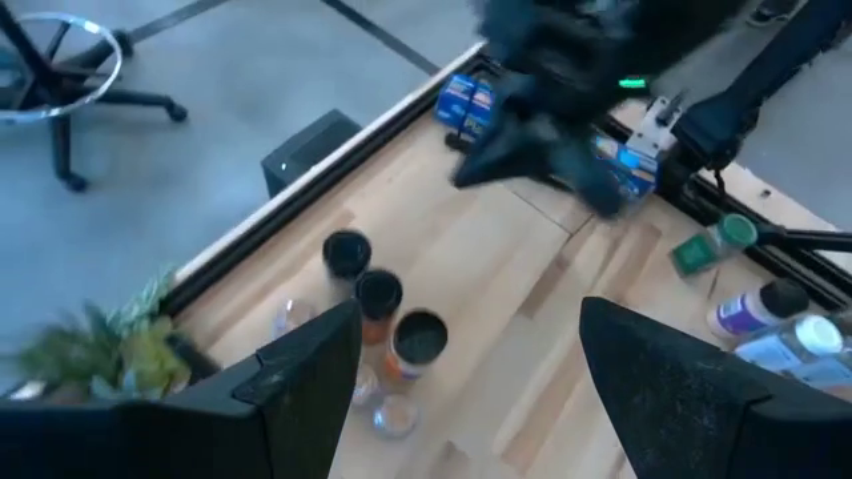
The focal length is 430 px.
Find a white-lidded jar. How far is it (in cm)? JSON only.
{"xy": [803, 339], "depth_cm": 49.5}
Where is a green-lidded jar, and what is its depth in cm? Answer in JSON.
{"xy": [728, 237], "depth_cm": 54.3}
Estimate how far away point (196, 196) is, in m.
1.41
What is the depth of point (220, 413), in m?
0.05
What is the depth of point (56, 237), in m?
1.27
